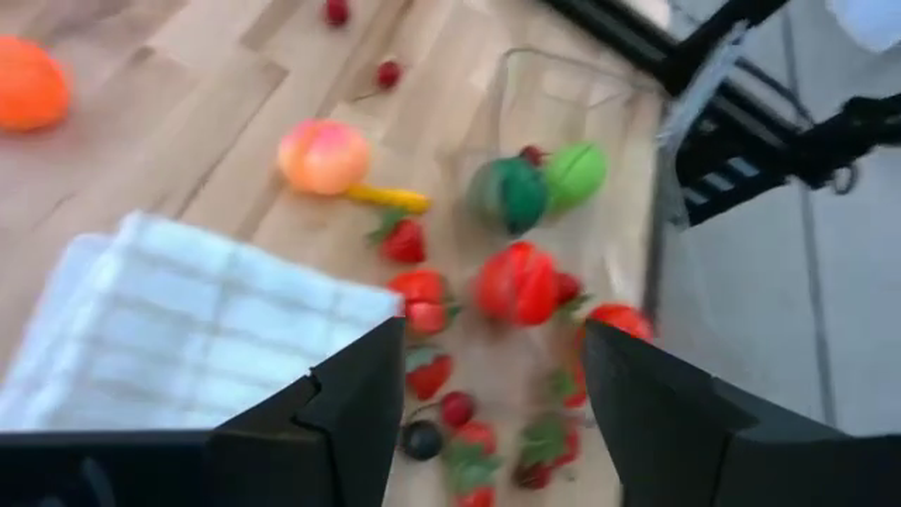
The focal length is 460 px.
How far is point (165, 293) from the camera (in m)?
0.238
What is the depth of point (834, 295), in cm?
225.9
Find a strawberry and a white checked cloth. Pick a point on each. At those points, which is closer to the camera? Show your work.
Strawberry: at (430, 364), depth ≈ 28.8 cm
White checked cloth: at (183, 323), depth ≈ 24.0 cm
Depths: 24.0 < 28.8
Closer: white checked cloth
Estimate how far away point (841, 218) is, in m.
2.575
